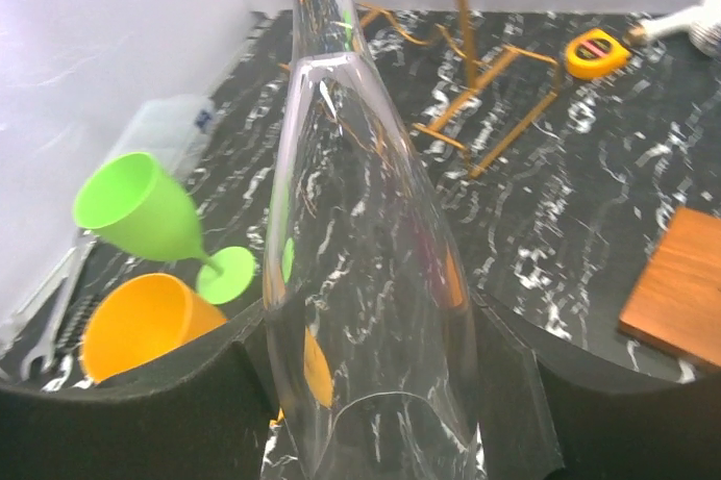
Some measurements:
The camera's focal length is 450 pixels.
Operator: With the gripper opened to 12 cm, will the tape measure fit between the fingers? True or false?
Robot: true
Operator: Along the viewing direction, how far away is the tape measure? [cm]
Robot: 50.3
